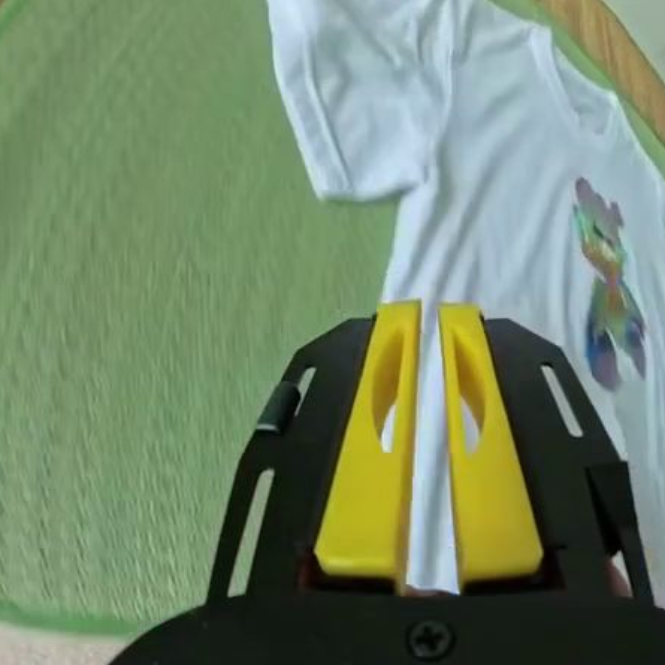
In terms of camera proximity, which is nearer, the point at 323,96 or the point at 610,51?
the point at 323,96

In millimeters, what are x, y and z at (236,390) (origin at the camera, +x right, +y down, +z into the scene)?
(-48, 29, 212)

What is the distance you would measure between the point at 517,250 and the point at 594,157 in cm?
23.4

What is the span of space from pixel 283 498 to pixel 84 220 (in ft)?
0.603

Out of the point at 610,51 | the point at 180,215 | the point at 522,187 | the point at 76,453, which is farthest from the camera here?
the point at 610,51

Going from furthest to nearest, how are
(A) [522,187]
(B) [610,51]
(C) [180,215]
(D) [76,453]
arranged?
(B) [610,51] > (A) [522,187] > (C) [180,215] > (D) [76,453]

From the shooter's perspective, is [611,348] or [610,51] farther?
[610,51]

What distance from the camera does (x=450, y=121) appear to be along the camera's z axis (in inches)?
12.08

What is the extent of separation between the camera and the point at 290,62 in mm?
247

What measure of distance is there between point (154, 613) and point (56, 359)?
125 mm

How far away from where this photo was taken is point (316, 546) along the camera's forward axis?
66mm

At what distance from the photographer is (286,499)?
2.89 inches

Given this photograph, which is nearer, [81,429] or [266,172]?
[81,429]

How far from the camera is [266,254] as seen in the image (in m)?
0.230

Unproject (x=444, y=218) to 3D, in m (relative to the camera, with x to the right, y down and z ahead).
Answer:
(0.078, -0.082, 0.287)

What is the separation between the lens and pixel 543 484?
66 mm

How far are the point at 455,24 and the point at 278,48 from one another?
19.6 cm

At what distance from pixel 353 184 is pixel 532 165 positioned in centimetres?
21.2

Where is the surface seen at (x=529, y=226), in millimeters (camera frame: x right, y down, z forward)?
(171, -95, 336)

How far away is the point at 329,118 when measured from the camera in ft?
0.831

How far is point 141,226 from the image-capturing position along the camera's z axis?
20.3cm

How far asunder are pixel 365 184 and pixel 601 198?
13.13 inches

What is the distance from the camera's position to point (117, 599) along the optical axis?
165mm
